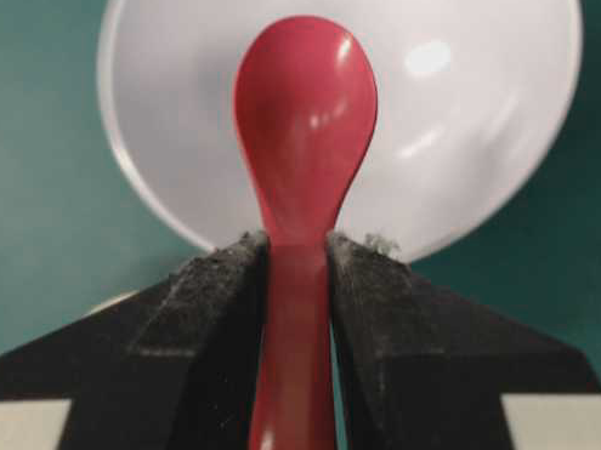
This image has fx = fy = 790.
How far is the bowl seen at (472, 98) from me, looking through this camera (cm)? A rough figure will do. Somewhere near 29 cm.
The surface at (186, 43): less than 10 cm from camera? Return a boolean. False
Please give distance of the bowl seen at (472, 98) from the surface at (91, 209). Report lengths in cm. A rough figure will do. About 16 cm apart.
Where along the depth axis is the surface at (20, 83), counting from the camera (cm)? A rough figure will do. Approximately 34 cm.
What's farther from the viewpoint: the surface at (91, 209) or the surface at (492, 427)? Probably the surface at (91, 209).
